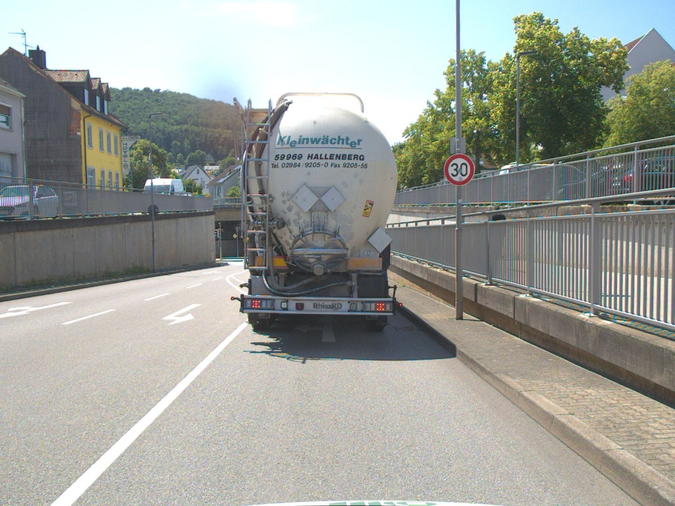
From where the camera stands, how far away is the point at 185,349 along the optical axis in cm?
1026

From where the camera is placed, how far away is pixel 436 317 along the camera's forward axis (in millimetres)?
13707

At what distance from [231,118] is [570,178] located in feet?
37.8

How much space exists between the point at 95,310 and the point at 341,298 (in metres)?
8.65

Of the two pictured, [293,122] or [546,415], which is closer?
[546,415]

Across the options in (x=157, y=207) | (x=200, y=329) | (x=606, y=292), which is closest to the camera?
(x=606, y=292)

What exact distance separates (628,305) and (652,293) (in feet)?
1.64

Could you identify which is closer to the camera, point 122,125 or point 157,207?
point 157,207

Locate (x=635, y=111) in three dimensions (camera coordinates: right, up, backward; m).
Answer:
(19.98, 9.02, -45.45)

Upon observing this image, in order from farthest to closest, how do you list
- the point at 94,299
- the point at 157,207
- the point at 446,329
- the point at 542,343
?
the point at 157,207, the point at 94,299, the point at 446,329, the point at 542,343

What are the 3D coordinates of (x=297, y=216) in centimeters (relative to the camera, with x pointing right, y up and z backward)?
(-60, 51, -1019)

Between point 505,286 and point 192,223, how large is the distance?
41019 mm

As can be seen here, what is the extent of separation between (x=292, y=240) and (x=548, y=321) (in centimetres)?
386

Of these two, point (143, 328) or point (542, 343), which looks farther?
point (143, 328)

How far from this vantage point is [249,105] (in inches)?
408

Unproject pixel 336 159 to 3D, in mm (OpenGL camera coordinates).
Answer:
(-19, 1323, -10100)

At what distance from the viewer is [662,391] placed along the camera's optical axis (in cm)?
623

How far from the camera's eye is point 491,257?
41.3 ft

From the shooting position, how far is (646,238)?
6590 mm

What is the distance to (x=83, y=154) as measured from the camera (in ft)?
167

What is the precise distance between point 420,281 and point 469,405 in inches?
566

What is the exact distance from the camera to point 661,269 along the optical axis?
250 inches

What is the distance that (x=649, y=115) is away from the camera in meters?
45.1
